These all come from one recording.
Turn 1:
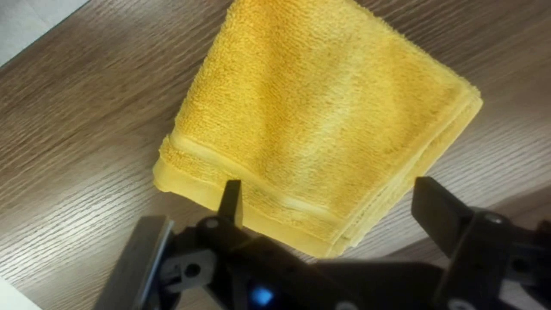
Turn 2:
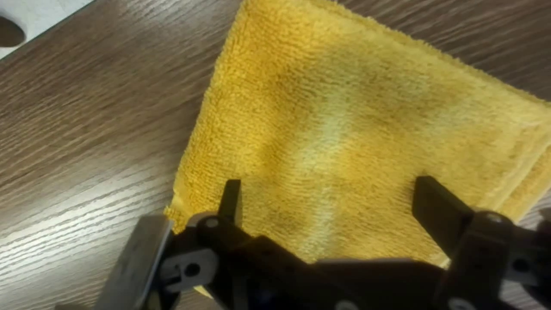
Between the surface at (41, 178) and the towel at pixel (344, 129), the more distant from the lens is the surface at (41, 178).
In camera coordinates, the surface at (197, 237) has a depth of 11 cm.
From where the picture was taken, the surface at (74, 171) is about 20 cm away.
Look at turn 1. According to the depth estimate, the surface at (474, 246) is 9 cm from the camera.
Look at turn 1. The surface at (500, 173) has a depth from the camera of 26 cm.
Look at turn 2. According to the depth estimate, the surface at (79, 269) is 23 cm from the camera.
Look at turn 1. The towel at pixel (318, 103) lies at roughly 20 cm from the camera.
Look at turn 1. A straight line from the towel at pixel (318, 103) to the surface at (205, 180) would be 10 cm long.
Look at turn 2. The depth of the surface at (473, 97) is 15 cm.
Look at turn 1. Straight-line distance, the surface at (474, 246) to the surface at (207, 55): 17 cm.
